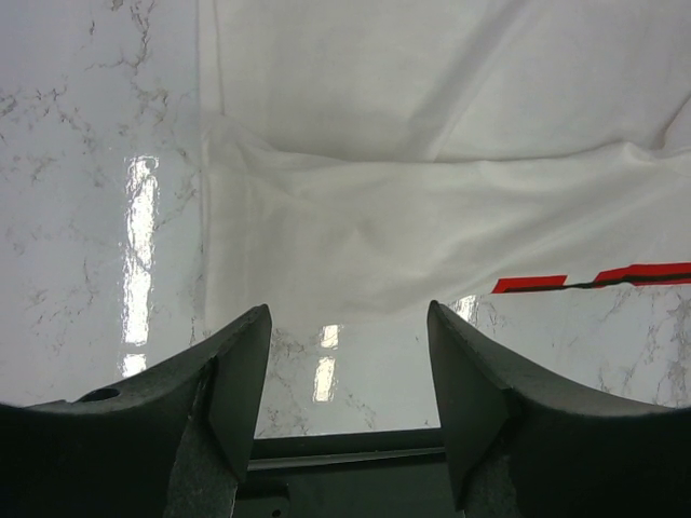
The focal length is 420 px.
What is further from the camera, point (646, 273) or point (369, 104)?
point (646, 273)

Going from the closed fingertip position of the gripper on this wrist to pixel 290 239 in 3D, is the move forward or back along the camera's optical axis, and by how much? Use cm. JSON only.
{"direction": "forward", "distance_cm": 13.9}

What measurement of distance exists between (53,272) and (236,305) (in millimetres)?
109

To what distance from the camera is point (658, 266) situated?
1.300 feet

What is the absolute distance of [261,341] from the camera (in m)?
0.14

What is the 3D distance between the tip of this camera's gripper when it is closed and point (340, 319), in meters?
0.16

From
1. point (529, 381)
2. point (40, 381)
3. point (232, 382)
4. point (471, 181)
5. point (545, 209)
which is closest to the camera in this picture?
point (529, 381)

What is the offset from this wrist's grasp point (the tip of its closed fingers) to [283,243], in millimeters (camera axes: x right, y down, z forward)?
(-44, -30, 138)

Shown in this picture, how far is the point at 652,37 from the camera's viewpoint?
34.7 cm

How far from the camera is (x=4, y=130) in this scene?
0.23m

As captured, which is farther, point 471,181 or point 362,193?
point 471,181

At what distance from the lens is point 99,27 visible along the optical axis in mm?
232

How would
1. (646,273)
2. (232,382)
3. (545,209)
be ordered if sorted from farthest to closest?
1. (646,273)
2. (545,209)
3. (232,382)

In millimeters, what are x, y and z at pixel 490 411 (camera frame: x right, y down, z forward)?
(27, 30, 82)

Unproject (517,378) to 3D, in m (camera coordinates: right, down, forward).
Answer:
(0.033, 0.023, 0.083)

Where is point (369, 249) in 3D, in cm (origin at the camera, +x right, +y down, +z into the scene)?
(1.3, -0.8, 30.8)

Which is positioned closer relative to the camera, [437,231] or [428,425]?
[437,231]

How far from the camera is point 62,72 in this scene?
23.1 centimetres

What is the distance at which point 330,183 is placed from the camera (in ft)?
0.95

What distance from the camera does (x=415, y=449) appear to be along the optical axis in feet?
1.18

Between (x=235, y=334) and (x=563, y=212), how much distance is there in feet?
1.06

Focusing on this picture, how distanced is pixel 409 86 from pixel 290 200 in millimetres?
114

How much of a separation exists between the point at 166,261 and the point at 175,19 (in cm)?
14.3

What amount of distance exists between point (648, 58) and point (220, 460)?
1.423 feet

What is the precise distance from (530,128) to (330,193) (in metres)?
0.17

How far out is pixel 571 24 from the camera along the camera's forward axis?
321 mm

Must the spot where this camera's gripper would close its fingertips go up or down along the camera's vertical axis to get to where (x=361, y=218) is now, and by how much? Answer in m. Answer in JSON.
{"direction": "up", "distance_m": 0.048}
